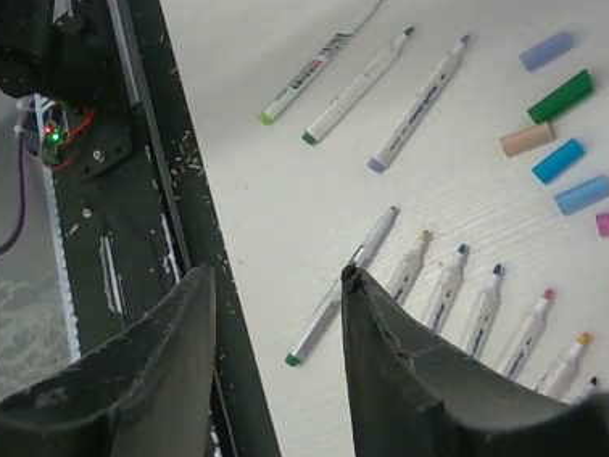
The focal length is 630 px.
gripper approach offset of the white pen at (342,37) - 12.6 inches
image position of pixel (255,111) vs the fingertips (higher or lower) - higher
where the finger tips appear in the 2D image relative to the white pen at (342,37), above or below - below
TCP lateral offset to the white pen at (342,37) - right: 1.8 inches
